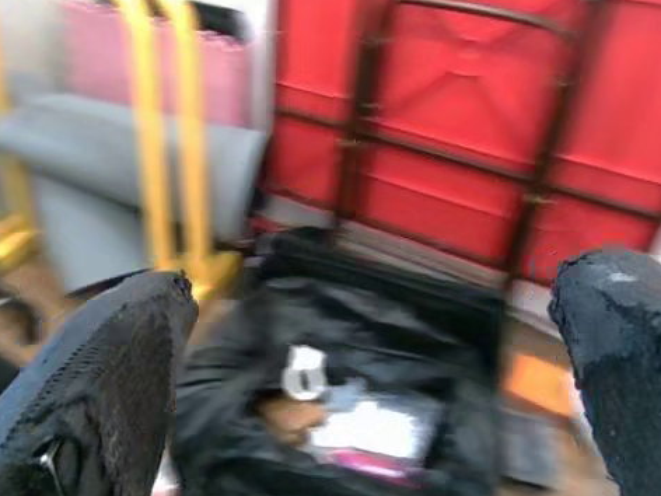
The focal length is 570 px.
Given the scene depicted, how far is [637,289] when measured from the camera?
8.1 cm

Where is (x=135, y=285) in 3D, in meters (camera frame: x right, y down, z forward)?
(-0.033, 0.006, 0.097)

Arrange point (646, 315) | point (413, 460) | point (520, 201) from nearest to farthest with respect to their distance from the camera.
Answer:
point (646, 315) → point (413, 460) → point (520, 201)

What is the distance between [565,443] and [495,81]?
2.300ft

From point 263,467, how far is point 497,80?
2.529ft

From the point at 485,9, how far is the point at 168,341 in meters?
1.019

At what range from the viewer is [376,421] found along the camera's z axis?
96.3cm

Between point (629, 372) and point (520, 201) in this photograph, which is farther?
point (520, 201)

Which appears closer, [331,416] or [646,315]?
[646,315]

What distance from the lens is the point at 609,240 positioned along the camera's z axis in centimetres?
110.2

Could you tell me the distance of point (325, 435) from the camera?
94.1 centimetres

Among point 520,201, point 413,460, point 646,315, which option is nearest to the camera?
point 646,315

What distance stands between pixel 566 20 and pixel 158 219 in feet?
2.809

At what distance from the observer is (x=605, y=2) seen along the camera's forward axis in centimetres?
91.5

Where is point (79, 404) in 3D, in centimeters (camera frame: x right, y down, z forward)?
(-3.5, 2.1, 7.8)

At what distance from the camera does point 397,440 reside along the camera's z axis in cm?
93.8

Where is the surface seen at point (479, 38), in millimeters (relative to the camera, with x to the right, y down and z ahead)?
(268, -377, 1027)

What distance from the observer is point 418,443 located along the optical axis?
0.938 metres

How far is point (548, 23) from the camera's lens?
3.121 feet

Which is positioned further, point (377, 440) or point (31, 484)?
point (377, 440)

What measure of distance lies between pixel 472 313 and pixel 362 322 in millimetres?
188

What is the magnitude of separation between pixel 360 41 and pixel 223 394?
0.677 metres

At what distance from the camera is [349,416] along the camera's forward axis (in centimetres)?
96.7
